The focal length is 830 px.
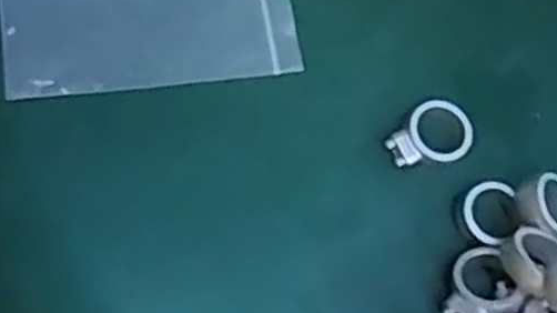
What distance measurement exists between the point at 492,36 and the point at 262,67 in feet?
0.335

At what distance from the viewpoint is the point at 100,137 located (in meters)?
0.339

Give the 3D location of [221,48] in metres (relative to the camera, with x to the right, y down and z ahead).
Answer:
(-0.024, -0.046, 0.354)

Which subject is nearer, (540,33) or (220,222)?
(220,222)

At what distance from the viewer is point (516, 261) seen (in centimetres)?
33.1

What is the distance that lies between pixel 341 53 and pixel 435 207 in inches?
2.92

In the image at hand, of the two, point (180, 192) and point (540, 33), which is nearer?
point (180, 192)

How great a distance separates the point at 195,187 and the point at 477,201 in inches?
4.39

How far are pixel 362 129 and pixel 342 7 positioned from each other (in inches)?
2.20

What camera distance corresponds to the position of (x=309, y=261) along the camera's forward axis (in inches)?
13.37

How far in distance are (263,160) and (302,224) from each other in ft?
0.100

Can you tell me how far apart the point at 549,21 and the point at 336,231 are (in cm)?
13.6

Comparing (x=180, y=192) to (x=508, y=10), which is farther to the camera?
(x=508, y=10)

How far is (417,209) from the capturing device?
0.351m

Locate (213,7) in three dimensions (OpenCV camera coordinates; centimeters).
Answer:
(-2.8, -6.5, 35.8)

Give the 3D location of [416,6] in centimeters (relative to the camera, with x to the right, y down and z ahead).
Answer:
(6.0, -6.7, 37.6)

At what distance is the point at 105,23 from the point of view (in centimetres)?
34.9

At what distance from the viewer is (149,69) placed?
1.133 ft

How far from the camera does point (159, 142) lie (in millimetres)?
343

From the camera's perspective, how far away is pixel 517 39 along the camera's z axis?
378 millimetres

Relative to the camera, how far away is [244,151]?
1.145 ft
